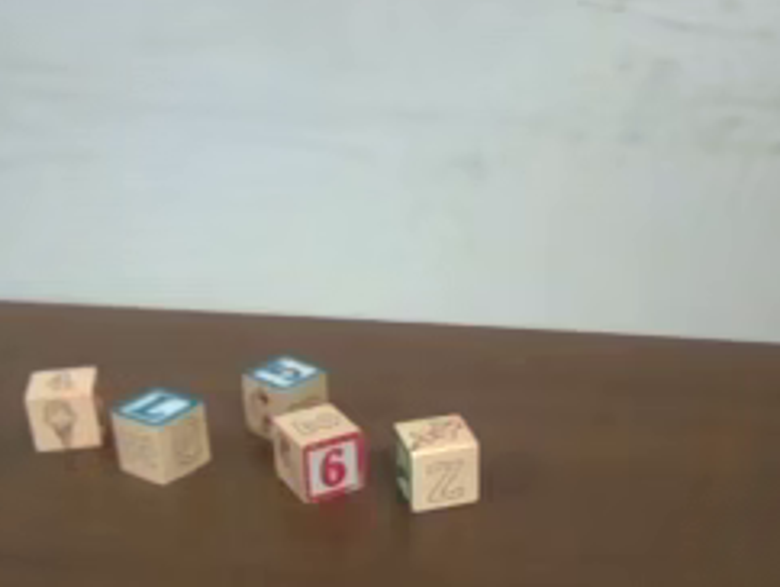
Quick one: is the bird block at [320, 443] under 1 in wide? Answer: No
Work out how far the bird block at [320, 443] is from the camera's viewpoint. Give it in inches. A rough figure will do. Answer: 18 in
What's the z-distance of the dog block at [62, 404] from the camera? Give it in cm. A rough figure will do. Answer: 49 cm
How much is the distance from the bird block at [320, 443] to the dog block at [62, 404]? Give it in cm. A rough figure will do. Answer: 13 cm
